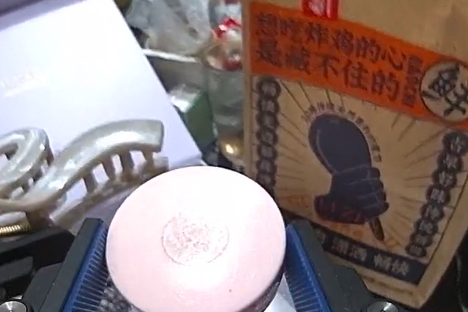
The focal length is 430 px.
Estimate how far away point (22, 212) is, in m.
0.143
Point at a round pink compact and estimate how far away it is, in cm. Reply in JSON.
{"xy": [196, 244], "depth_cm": 10.8}
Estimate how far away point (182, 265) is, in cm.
10.4
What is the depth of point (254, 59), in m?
0.243
